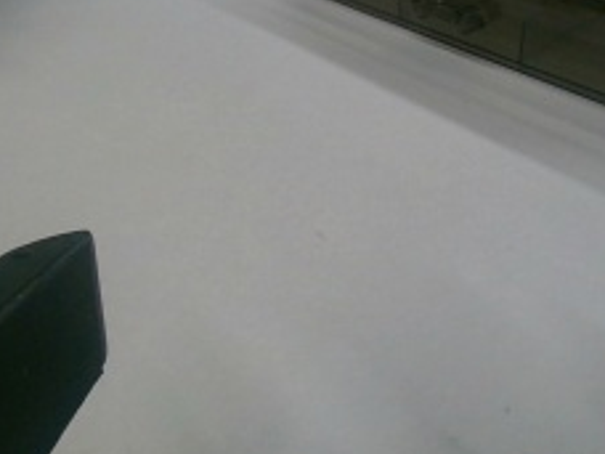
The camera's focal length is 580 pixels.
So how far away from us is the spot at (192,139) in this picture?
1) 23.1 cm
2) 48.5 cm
1)

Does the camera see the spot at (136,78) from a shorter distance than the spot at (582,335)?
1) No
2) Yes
1)

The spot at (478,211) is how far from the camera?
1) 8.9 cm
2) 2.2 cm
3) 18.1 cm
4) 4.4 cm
3)

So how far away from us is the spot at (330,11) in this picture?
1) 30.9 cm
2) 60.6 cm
1)

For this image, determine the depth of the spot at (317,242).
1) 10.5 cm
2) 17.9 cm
2)

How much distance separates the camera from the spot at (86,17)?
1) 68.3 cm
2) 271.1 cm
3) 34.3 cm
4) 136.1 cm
3)

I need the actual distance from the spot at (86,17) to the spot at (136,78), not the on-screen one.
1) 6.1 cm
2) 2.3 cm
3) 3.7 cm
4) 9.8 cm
4)

